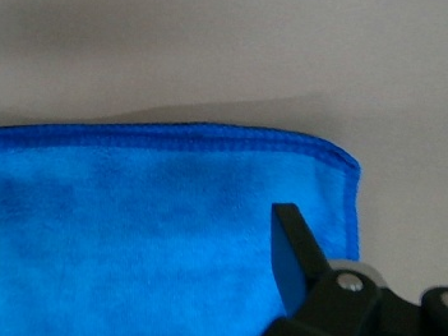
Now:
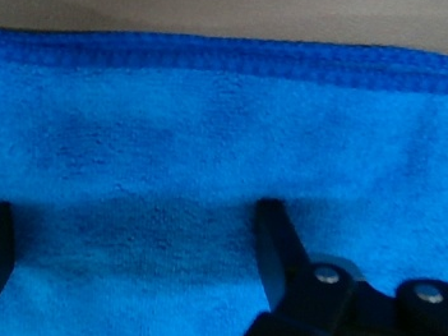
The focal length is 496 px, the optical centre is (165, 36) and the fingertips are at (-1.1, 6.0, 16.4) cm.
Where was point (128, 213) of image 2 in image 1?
[50, 242]
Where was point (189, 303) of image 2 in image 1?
[98, 303]
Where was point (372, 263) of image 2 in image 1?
[217, 267]
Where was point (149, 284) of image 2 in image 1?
[70, 291]
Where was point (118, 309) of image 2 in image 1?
[51, 311]
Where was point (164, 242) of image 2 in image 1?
[75, 260]
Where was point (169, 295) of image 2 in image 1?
[83, 298]
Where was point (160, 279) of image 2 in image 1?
[76, 286]
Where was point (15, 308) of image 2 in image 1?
out of view
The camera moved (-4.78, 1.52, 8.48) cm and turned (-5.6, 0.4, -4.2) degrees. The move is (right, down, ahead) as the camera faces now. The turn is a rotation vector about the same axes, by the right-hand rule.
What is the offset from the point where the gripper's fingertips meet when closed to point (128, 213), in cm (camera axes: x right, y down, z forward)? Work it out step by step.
Match in image 1: (50, 242)
Lens distortion: small
Without the rotation = (50, 242) rotated by (5.6, -0.4, 4.2) degrees = (38, 179)
Parallax in x = 38 - 128 = -90 px
Pixels from centre = 38 - 165 = -127 px
Depth = (focal length * move right - pixels from centre * move ahead) / parallax = (496 * (-4.78) - (-127) * 8.48) / (-90) = (-2370.88 - (-1076.96)) / (-90) = -1293.92 / (-90) = 14.4 cm
Right of the camera = (x - centre x) * depth / focal length = (128 - 165) * 14.4 / 496 = -1.1 cm
Down from the camera = (y - centre y) * depth / focal length = (213 - 36) * 14.4 / 496 = 5.1 cm
From the fingertips = (right, down, depth) - fingertips = (-1.1, 5.1, 14.4) - (-1.1, 6.0, 16.4) = (0.0, -0.9, -2.0) cm
Is that point where the fingertips would close? maybe
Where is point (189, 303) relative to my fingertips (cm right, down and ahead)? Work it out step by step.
Match in image 1: (98, 303)
Lens distortion: small
Without the rotation = (98, 303) rotated by (5.6, -0.4, 4.2) degrees = (81, 238)
Parallax in x = 81 - 189 = -108 px
Pixels from centre = 81 - 165 = -84 px
Depth = (focal length * move right - pixels from centre * move ahead) / parallax = (496 * (-4.78) - (-84) * 8.48) / (-108) = (-2370.88 - (-712.32)) / (-108) = -1658.56 / (-108) = 15.4 cm
Right of the camera = (x - centre x) * depth / focal length = (189 - 165) * 15.4 / 496 = 0.7 cm
Down from the camera = (y - centre y) * depth / focal length = (303 - 36) * 15.4 / 496 = 8.3 cm
From the fingertips = (right, down, depth) - fingertips = (0.7, 8.3, 15.4) - (-1.1, 6.0, 16.4) = (1.8, 2.3, -1.0) cm
Is that point where the fingertips would close? no
